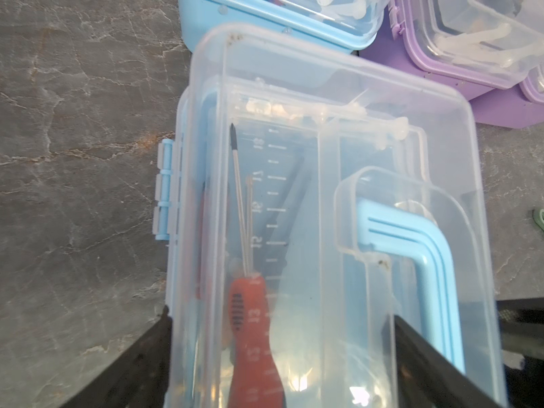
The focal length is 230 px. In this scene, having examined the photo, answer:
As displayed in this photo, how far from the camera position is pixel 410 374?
0.254 feet

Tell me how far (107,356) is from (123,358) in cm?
12.0

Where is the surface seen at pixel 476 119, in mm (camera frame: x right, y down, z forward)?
(281, -110, 312)

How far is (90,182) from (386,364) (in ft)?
0.666

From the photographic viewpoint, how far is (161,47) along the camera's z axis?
0.625ft

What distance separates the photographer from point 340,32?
0.164 m

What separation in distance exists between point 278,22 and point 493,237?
0.356m

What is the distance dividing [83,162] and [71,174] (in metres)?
0.011

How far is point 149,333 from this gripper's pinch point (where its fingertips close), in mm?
47

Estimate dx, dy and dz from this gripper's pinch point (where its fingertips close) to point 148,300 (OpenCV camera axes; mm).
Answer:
(-90, 16, 71)

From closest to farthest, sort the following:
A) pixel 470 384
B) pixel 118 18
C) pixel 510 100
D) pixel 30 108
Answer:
pixel 470 384, pixel 30 108, pixel 118 18, pixel 510 100

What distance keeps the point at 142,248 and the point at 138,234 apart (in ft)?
0.034

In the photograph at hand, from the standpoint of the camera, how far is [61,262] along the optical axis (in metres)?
0.154

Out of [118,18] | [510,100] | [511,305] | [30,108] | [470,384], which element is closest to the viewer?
[470,384]

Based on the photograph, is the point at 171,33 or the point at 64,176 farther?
the point at 171,33

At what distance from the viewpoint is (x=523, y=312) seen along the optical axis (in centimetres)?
12.3

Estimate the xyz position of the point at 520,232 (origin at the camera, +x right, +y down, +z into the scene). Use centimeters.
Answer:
(35.1, 3.8, 32.1)

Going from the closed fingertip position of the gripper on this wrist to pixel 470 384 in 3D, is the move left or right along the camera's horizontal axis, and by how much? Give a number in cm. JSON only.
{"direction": "right", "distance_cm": 5.3}

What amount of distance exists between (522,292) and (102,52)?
533 mm

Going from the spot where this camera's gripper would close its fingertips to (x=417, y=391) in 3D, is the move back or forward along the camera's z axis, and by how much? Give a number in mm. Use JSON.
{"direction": "back", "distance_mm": 21}

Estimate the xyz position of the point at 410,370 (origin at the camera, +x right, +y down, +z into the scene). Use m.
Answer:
(0.046, 0.052, 0.077)

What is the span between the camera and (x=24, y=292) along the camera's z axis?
147mm

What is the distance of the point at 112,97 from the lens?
17.5cm

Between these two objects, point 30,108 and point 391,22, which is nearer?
point 30,108

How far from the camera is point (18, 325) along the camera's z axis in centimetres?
14.4

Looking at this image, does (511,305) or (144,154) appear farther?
(144,154)

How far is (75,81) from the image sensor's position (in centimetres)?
16.8
